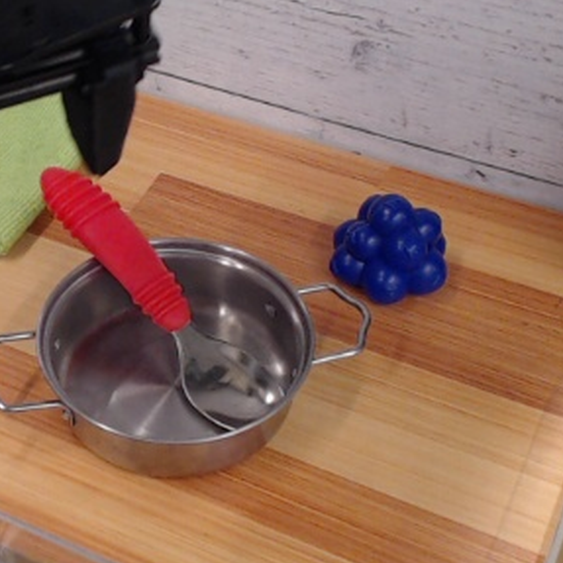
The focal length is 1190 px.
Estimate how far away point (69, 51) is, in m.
0.365
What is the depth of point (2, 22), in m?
0.329
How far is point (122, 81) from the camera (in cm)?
36.1
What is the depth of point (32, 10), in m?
0.329
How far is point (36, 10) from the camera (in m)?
0.330
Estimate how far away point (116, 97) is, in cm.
36.6
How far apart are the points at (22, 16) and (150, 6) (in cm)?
4.3
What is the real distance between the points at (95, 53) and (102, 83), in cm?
1.0
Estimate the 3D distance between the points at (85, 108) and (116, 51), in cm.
2.8
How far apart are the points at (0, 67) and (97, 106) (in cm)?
3.9
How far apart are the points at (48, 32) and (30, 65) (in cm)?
2.4
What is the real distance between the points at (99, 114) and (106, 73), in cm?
1.7
